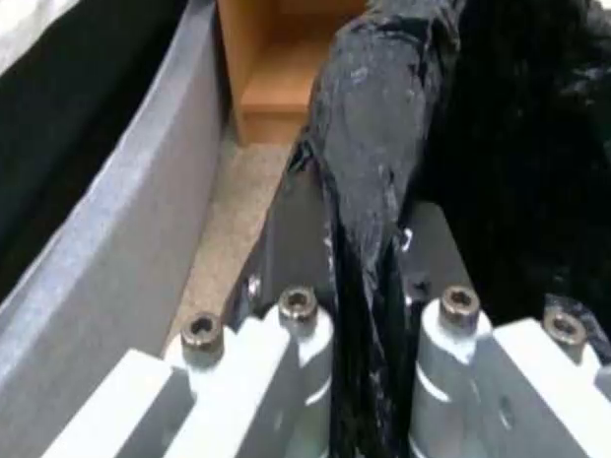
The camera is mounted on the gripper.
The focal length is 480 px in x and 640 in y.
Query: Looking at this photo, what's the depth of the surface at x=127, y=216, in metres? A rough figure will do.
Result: Approximately 0.51 metres.
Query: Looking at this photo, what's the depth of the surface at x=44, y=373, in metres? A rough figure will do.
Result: Approximately 0.41 metres.
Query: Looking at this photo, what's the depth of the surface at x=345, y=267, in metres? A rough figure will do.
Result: Approximately 0.11 metres.
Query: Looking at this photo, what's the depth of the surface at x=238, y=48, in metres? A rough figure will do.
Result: Approximately 0.80 metres.
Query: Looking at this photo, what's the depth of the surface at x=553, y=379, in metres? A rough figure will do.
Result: Approximately 0.07 metres.
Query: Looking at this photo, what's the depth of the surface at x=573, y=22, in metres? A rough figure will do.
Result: Approximately 0.18 metres.
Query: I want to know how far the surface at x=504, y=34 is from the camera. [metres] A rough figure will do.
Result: It's about 0.17 metres away.
